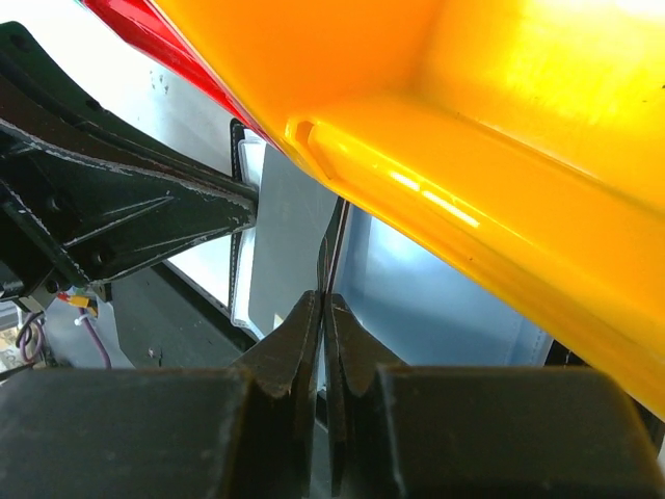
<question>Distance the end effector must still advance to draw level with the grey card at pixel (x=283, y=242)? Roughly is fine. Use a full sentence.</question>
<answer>The fingertips would draw level with the grey card at pixel (x=283, y=242) after a forward move of 31mm.</answer>
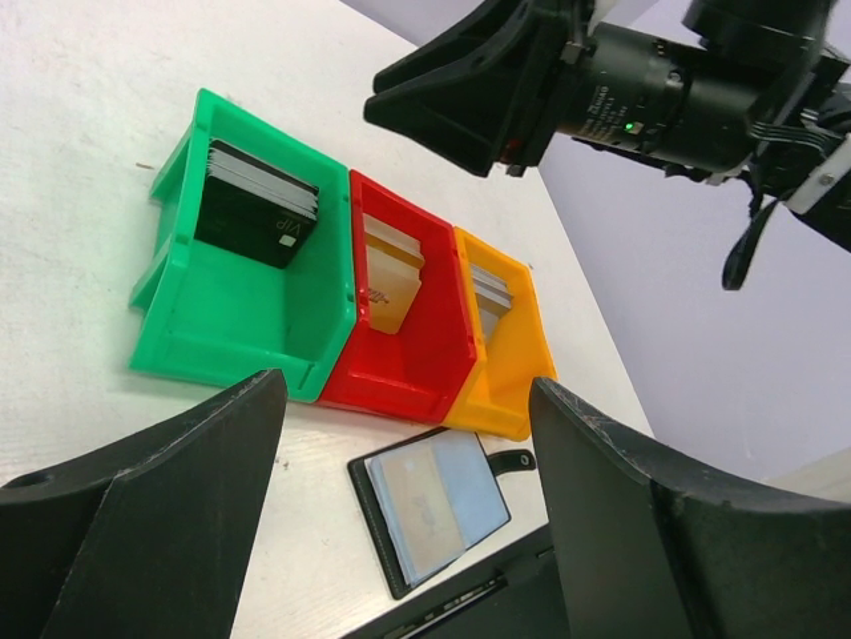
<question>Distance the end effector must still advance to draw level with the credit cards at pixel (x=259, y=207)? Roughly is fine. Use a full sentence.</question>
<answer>The fingertips would draw level with the credit cards at pixel (x=259, y=207) after a forward move of 216mm.</answer>
